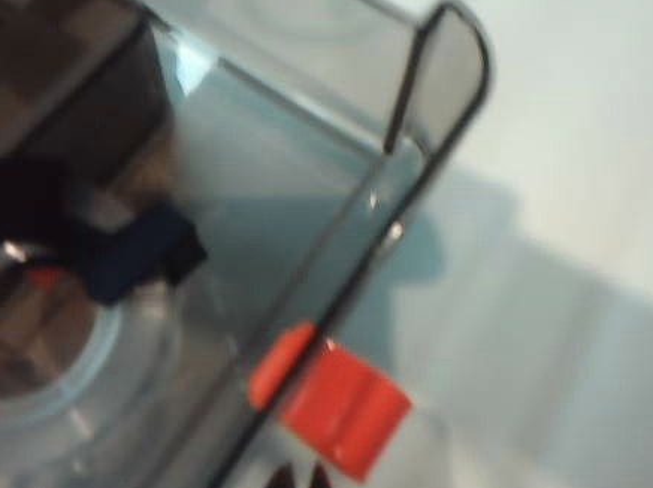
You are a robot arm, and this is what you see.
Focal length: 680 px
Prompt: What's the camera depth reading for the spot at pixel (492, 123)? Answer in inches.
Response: 8.8

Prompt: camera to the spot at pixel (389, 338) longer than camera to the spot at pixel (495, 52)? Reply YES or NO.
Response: NO

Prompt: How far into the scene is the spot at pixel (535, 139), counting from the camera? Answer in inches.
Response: 8.8

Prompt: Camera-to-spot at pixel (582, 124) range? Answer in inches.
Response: 8.9

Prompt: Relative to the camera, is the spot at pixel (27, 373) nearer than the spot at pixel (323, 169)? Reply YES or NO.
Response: YES

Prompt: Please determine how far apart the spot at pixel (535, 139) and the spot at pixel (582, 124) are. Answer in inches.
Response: 0.7

